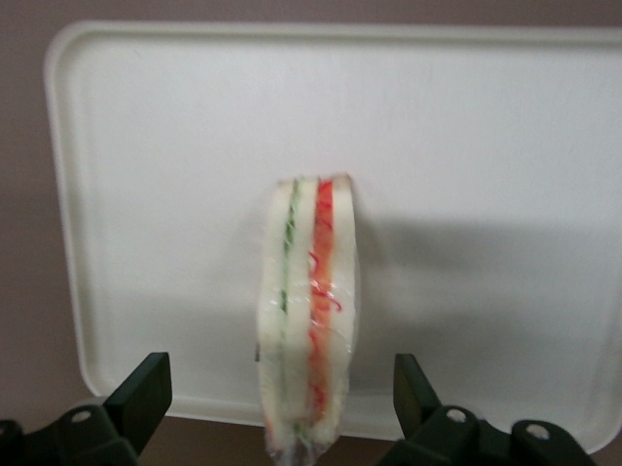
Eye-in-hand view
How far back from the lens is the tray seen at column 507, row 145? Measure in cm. 22.3cm, roughly.
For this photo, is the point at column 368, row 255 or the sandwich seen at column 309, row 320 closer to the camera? The sandwich seen at column 309, row 320, by the look of it.
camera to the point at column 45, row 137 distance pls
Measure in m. Estimated at 0.254m.
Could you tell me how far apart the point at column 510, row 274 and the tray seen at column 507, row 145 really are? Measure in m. Roughly 0.081m.
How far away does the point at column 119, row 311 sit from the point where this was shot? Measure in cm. 27.6cm from the camera.
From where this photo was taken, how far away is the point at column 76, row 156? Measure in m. Estimated at 0.252m.
